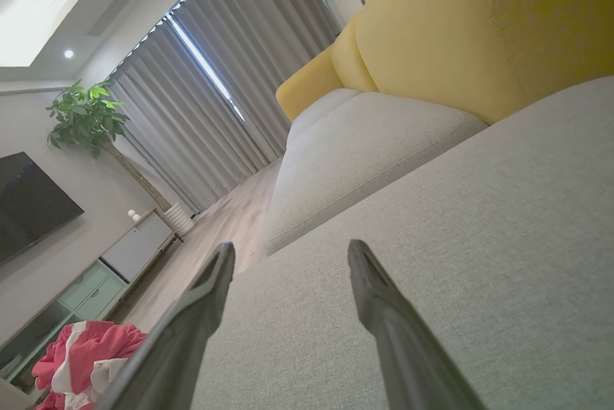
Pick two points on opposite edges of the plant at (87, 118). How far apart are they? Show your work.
Real size ≈ 80.5 cm
Edge pixels: (49, 144), (114, 100)
Size in the image = √((114 - 49)² + (144 - 100)²) = 78 px
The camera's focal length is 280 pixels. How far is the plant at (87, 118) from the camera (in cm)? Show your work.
Depth = focal length × real size / size in the image = 280 × 80.5 / 78 = 289.0 cm
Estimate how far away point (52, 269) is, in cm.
220.6
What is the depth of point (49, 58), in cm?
281.0
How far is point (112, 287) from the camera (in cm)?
219.7
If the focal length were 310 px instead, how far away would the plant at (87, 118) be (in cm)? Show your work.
Depth = focal length × real size / size in the image = 310 × 80.5 / 78 = 319.9 cm
